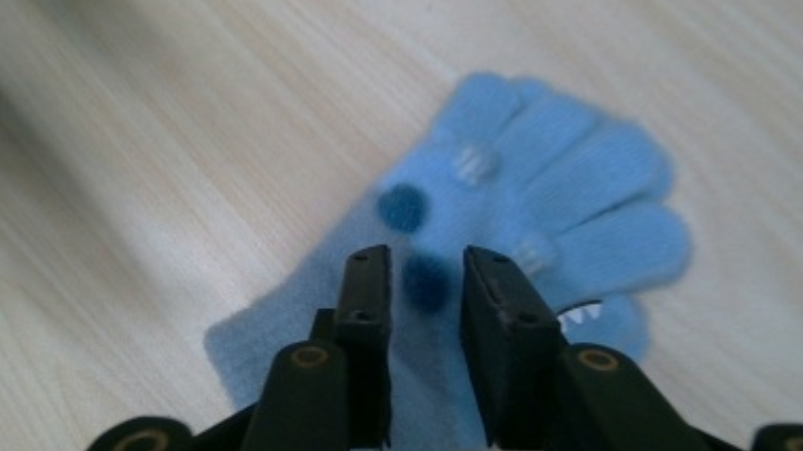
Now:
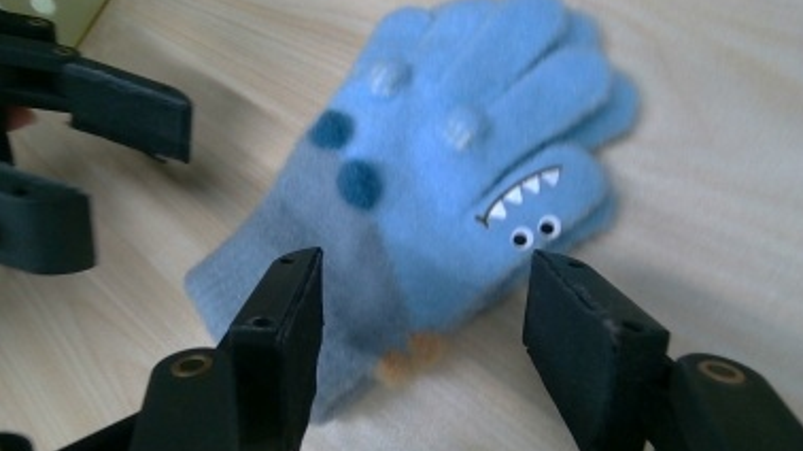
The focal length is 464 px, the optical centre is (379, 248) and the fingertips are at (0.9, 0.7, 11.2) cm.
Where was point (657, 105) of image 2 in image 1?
[699, 262]
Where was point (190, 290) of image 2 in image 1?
[207, 347]
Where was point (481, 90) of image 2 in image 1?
[560, 215]
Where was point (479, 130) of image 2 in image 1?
[550, 265]
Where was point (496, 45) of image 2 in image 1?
[588, 175]
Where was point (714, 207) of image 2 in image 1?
[722, 371]
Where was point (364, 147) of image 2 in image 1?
[439, 239]
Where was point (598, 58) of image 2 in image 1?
[677, 225]
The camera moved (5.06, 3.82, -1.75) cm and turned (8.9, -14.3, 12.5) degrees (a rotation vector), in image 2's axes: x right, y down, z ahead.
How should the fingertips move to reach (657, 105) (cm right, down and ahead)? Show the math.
In image 1: (699, 262)
Lens distortion: small
With the camera's turn undone = (699, 262) rotated by (-8.9, 14.3, -12.5) degrees = (915, 244)
Shift in x = 915 - 657 = 258 px
Pixels from centre = 915 - 379 = 536 px
Depth = (focal length · move right - pixels from centre · move ahead) / shift = (464 · 5.06 - 536 · (-1.75)) / 258 = (2347.84 - (-938)) / 258 = 3285.84 / 258 = 12.7 cm
Right of the camera = (x - centre x) · depth / focal length = (657 - 379) · 12.7 / 464 = 7.6 cm
Down from the camera = (y - centre y) · depth / focal length = (105 - 248) · 12.7 / 464 = -3.9 cm
From the fingertips = (right, down, depth) - fingertips = (7.6, -3.9, 12.7) - (0.9, 0.7, 11.2) = (6.7, -4.6, 1.5) cm
Between the fingers? no
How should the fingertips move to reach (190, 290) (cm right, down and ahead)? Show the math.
In image 1: (207, 347)
Lens distortion: small
With the camera's turn undone = (207, 347) rotated by (-8.9, 14.3, -12.5) degrees = (357, 441)
Shift in x = 357 - 190 = 167 px
Pixels from centre = 357 - 379 = -22 px
Depth = (focal length · move right - pixels from centre · move ahead) / shift = (464 · 5.06 - (-22) · (-1.75)) / 167 = (2347.84 - 38.5) / 167 = 2309.34 / 167 = 13.8 cm
Right of the camera = (x - centre x) · depth / focal length = (190 - 379) · 13.8 / 464 = -5.6 cm
Down from the camera = (y - centre y) · depth / focal length = (290 - 248) · 13.8 / 464 = 1.2 cm
From the fingertips = (right, down, depth) - fingertips = (-5.6, 1.2, 13.8) - (0.9, 0.7, 11.2) = (-6.5, 0.5, 2.6) cm
Between the fingers? no
